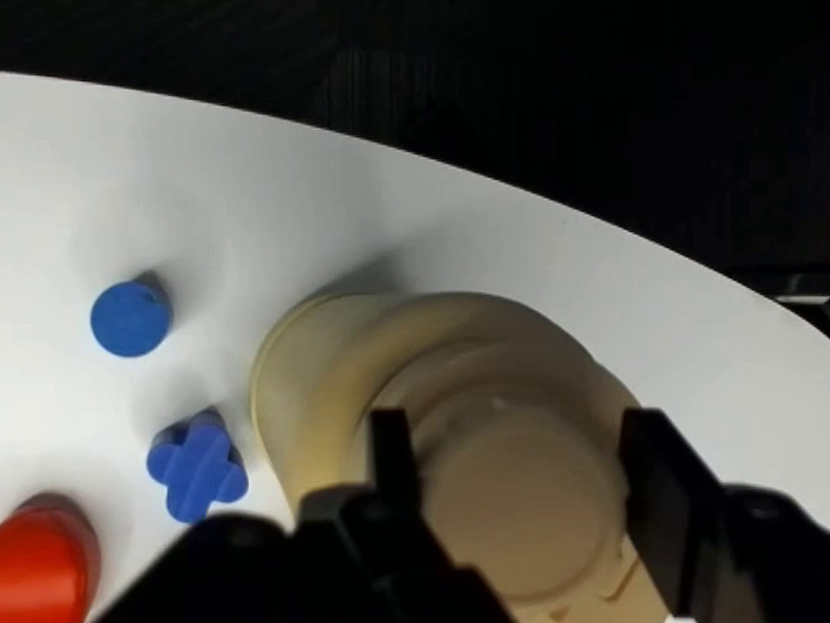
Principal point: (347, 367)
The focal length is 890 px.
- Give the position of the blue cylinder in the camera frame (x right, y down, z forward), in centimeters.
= -8.4, -1.9, 34.6
